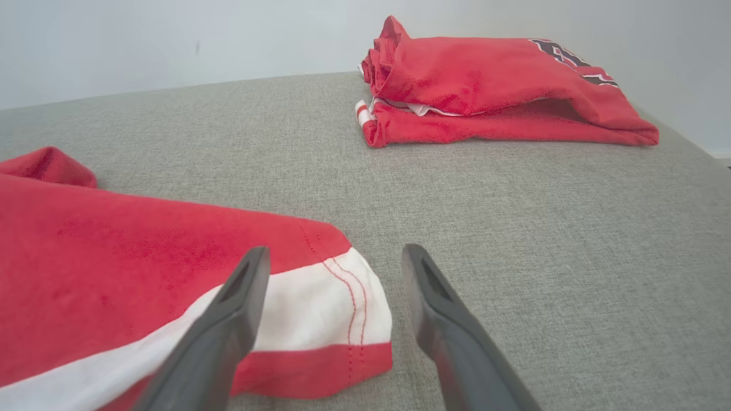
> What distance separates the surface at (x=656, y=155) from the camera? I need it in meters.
Looks like 0.251 m.
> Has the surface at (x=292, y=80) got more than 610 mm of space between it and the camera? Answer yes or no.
no
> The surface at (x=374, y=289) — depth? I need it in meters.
The camera is 0.144 m from the surface at (x=374, y=289).
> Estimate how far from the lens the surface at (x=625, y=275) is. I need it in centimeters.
Around 16.6 cm.
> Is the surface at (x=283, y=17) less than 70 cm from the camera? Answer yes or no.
yes
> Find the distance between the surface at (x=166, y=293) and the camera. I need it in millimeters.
Roughly 143 mm from the viewpoint.
